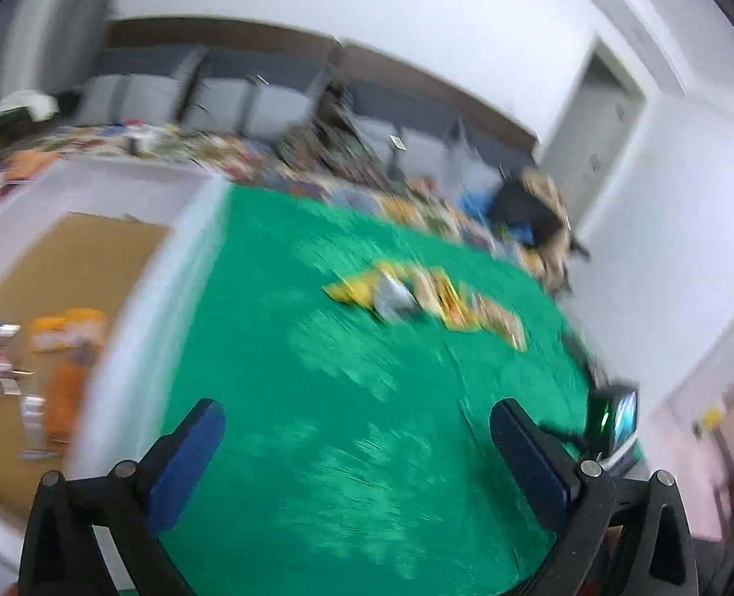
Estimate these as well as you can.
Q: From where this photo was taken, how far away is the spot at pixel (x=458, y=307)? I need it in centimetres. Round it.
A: About 51 cm.
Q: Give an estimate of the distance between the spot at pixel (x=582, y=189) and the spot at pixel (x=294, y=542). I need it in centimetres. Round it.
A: About 288 cm.
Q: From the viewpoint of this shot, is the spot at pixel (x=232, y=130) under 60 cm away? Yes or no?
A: No.
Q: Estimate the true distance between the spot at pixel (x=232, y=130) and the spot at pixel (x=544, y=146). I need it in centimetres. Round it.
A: About 181 cm.
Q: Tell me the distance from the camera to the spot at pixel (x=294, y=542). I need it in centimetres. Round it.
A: About 18 cm.
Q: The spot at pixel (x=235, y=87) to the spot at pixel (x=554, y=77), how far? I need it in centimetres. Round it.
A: About 181 cm.
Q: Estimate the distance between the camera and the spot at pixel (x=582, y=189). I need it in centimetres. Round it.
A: About 208 cm.
